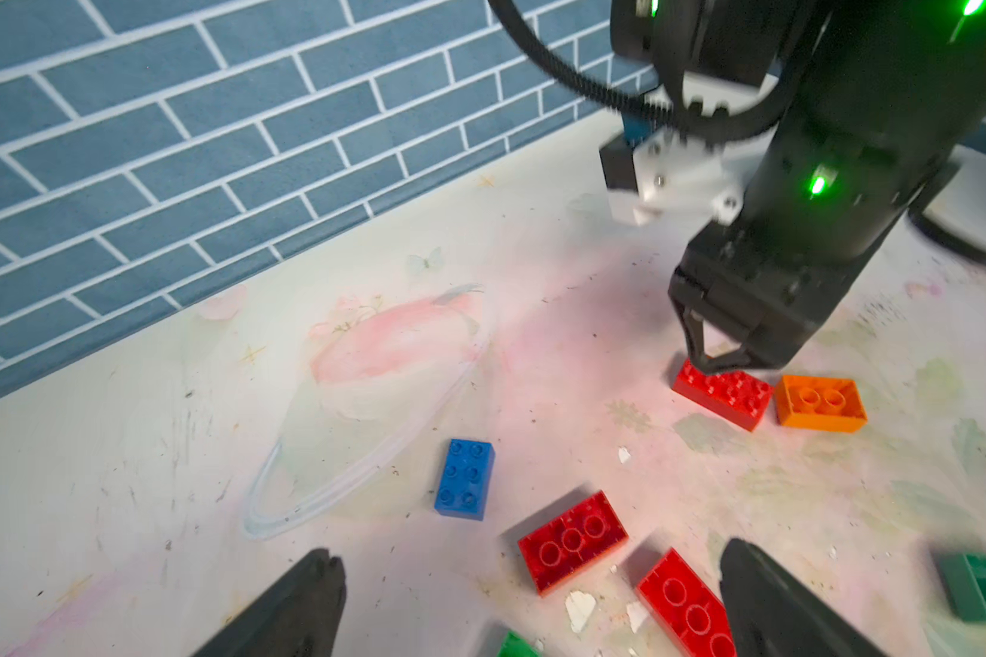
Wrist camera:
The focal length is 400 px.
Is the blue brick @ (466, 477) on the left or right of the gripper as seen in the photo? Left.
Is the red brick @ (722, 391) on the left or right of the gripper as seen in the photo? Right.
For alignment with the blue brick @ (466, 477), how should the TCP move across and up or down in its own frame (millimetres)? Left 46 millimetres, then down 130 millimetres.
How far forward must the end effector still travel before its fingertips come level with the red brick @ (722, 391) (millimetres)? 184 millimetres.
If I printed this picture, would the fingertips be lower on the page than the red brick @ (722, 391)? Yes.
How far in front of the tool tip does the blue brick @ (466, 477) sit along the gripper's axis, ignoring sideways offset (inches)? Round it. 6 inches.
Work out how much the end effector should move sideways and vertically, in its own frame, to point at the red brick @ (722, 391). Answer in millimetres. Right 142 millimetres, then down 90 millimetres.
